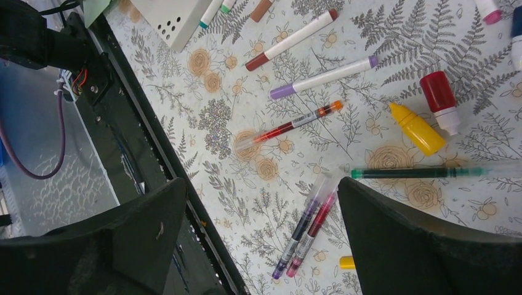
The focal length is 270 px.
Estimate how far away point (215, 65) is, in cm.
37.4
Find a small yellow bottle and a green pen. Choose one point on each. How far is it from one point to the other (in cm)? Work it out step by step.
Small yellow bottle: pixel (425, 137), depth: about 24.3 cm
Green pen: pixel (501, 169), depth: about 23.0 cm
Gap across the image: about 6.6 cm
Depth gap = 24.3 - 23.0 = 1.3 cm
Straight-line distance = sqrt(gap across the image^2 + depth gap^2) = sqrt(6.6^2 + 1.3^2) = 6.7 cm
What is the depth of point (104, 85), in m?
0.475
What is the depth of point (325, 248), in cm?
30.2
